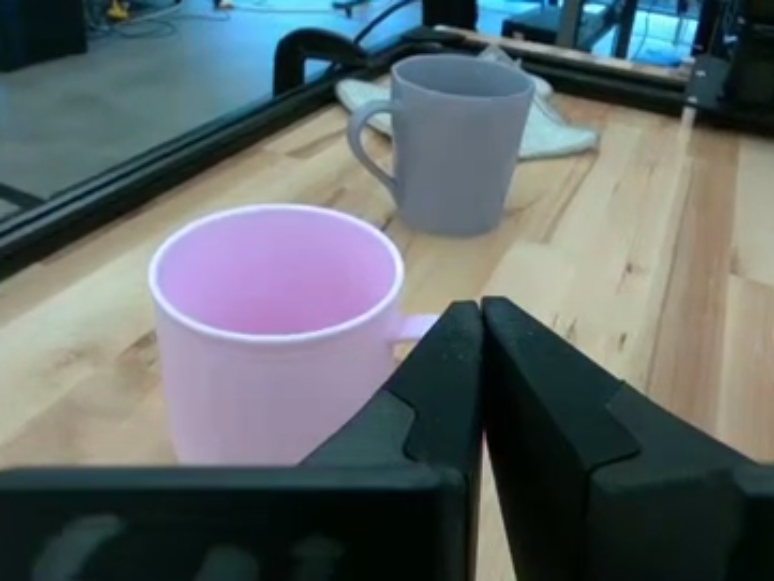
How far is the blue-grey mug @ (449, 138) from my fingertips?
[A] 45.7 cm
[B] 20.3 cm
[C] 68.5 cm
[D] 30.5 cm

[D]

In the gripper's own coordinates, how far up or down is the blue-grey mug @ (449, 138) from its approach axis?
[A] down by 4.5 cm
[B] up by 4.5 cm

[A]

